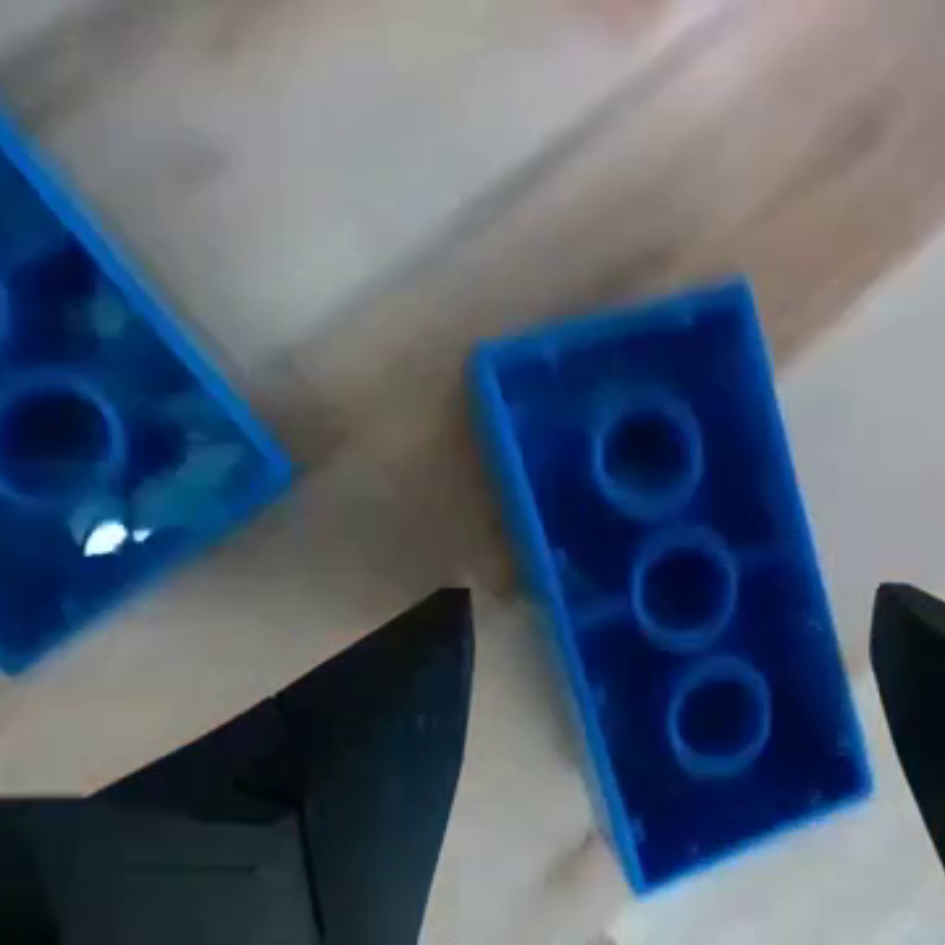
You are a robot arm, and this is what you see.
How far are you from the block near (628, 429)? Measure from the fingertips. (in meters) 0.027 m
